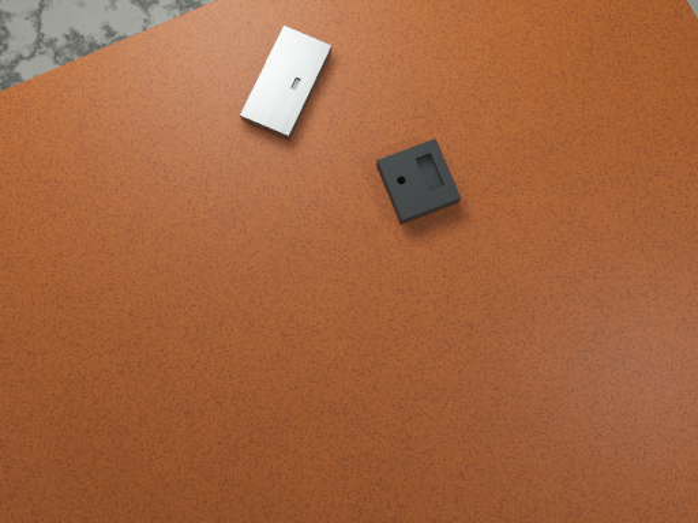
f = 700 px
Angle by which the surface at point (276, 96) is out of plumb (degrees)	90 deg
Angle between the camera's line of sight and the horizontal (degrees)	80 deg
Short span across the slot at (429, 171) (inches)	0.7 inches
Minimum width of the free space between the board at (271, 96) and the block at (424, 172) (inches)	4.0 inches
